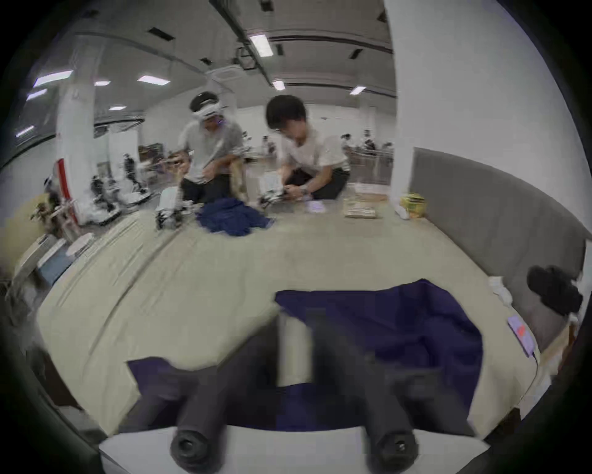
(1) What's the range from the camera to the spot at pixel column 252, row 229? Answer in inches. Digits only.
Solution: 26.5
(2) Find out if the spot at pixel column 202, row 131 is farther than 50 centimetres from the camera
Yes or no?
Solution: yes
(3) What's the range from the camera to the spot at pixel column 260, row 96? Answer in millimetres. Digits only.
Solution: 6362
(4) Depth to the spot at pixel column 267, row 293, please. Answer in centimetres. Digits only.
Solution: 39.8
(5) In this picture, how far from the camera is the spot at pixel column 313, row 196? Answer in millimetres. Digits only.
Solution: 1041
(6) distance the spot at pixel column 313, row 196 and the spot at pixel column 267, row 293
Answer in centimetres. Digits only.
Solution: 76.8
